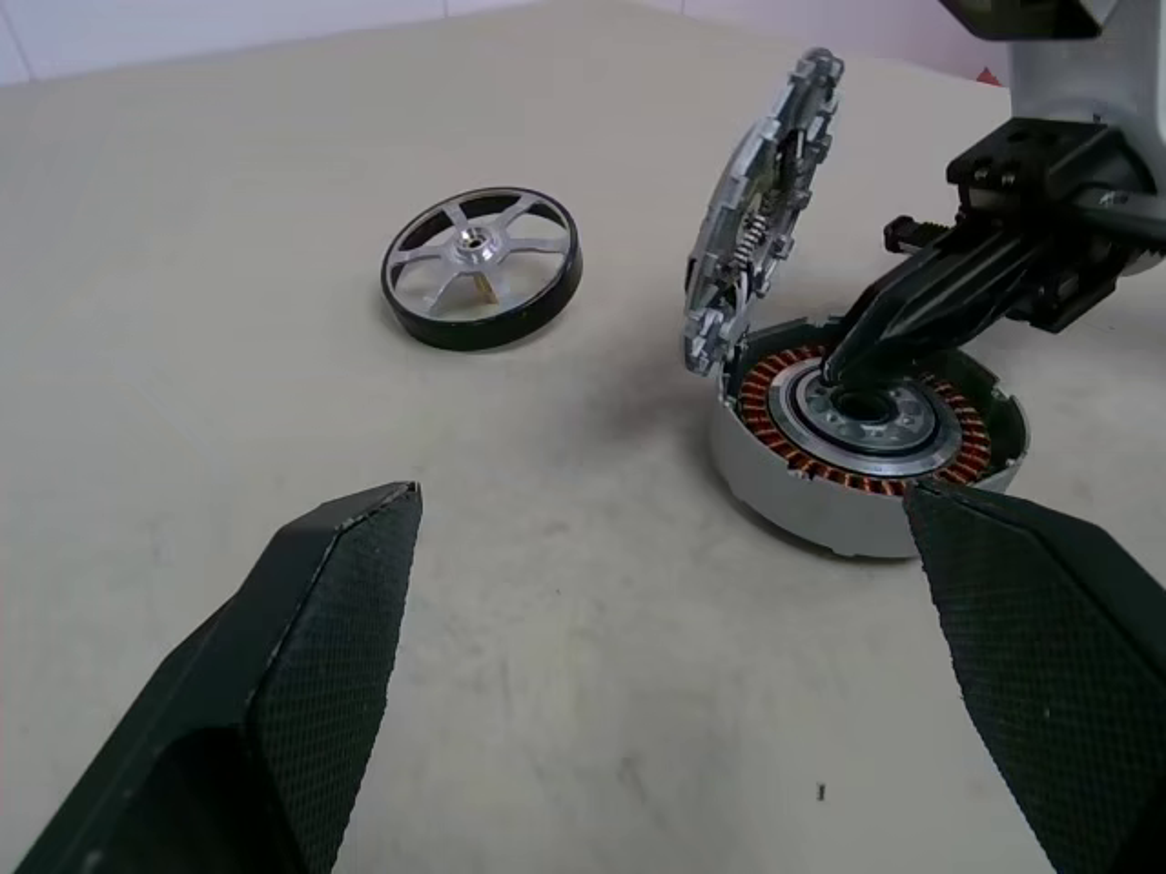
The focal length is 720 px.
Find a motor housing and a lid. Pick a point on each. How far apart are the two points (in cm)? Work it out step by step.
Motor housing: pixel (868, 448), depth ≈ 19.6 cm
Lid: pixel (760, 212), depth ≈ 17.2 cm
Offset across the image ≈ 6.7 cm
Depth offset = 19.6 - 17.2 = 2.4 cm
Distance = √(offset across the image² + depth offset²) = √(6.7² + 2.4²) = 7.1 cm
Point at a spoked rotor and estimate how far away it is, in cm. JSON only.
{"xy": [480, 270], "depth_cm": 27.2}
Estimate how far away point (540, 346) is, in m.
0.27
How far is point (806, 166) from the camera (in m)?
0.17
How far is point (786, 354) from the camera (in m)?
0.23
